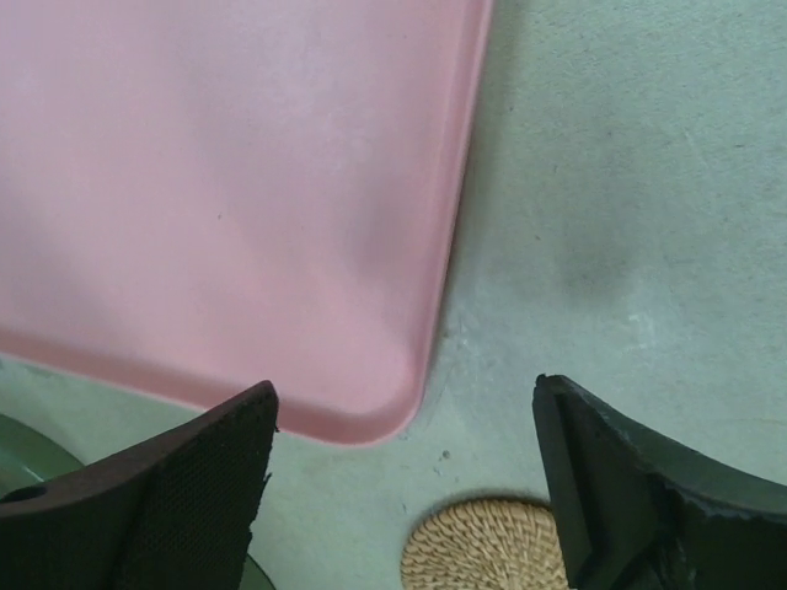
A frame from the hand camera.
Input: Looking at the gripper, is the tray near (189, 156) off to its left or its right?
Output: Should be left.
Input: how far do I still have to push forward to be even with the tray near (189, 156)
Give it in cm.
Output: 7.5cm along the approach axis.
